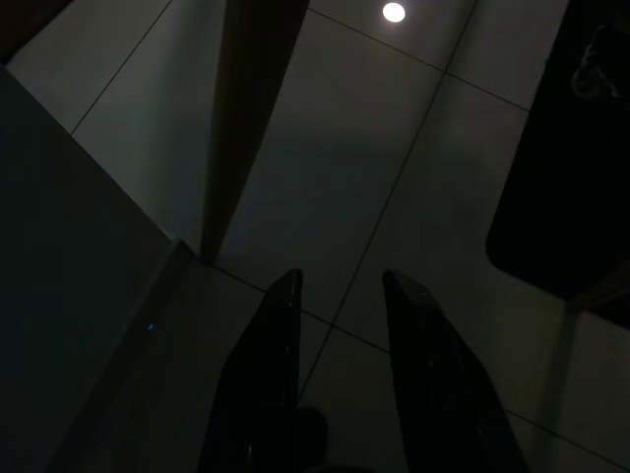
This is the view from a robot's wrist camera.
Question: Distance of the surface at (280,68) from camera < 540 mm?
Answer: yes

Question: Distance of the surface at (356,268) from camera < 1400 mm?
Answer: yes

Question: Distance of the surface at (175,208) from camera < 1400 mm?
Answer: yes

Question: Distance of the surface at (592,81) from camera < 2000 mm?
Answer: yes

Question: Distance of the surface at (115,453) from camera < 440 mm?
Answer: no

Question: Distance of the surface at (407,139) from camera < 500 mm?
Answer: no

